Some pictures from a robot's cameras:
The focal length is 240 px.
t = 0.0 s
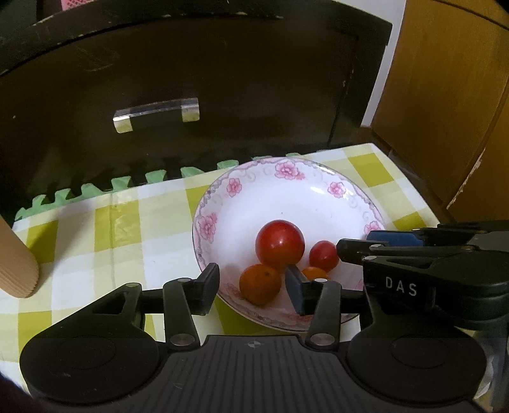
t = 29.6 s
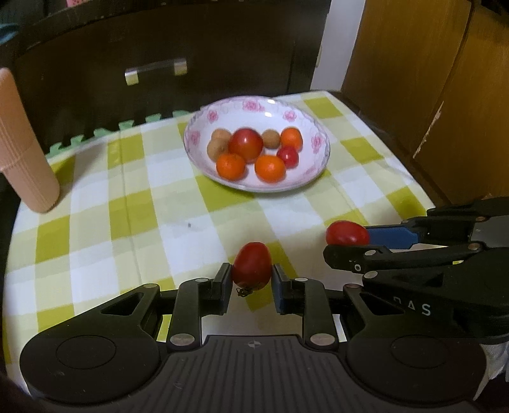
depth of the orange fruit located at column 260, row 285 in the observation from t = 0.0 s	7 inches
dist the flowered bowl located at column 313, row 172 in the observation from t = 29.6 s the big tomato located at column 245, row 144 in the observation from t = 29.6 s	3 inches
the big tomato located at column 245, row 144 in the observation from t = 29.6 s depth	10 inches
